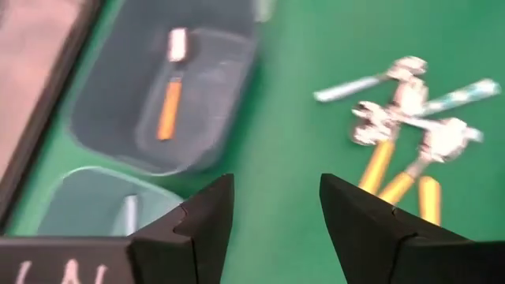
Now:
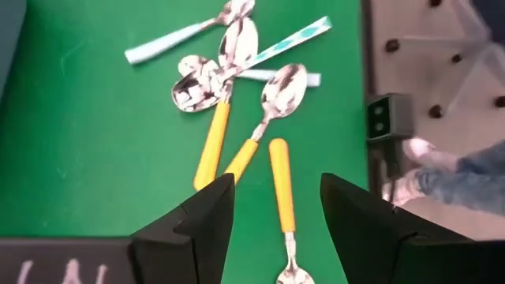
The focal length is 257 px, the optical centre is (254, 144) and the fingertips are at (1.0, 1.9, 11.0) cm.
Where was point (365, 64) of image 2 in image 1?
out of view
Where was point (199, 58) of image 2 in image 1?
[372, 104]
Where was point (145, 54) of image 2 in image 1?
[328, 96]
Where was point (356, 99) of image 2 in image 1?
out of view
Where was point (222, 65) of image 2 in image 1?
[391, 111]
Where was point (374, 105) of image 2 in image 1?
out of view
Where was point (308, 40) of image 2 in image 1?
[477, 102]
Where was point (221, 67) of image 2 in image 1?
[389, 113]
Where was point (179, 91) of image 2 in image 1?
[352, 127]
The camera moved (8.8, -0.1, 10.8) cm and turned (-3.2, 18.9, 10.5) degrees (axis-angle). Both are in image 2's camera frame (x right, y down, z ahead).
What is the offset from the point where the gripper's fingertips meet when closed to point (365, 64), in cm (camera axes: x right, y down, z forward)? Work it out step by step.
Same point in image 1: out of view, so can't triangulate
Depth ≈ 30.9 cm
Right of the camera ≈ 13.5 cm
Down from the camera ≈ -9.7 cm
From the fingertips = (right, down, depth) − fingertips = (13.5, -9.7, 30.9) − (1.0, 1.9, 11.0) = (12.5, -11.6, 19.9) cm
Between the fingers? no
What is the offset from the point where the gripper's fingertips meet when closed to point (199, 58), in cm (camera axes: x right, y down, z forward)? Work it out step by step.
Same point in image 1: (372, 104)
Lens distortion: small
Corrected for the turn = (372, 104) rotated by (3.2, -18.9, -10.5) degrees = (272, 81)
Shift in x = 272 − 199 = 73 px
Pixels from centre = 272 − 254 = 18 px
Depth = (focal length × move right − pixels from centre × move ahead) ÷ shift = (257 × 8.8 − 18 × 10.8) ÷ 73 = (2261.6 − 194.4) ÷ 73 = 2067.2 ÷ 73 = 28.3 cm
Right of the camera = (x − centre x) × depth ÷ focal length = (199 − 254) × 28.3 ÷ 257 = -6.1 cm
Down from the camera = (y − centre y) × depth ÷ focal length = (58 − 144) × 28.3 ÷ 257 = -9.5 cm
From the fingertips = (right, down, depth) − fingertips = (-6.1, -9.5, 28.3) − (1.0, 1.9, 11.0) = (-7.1, -11.4, 17.3) cm
Between the fingers? no
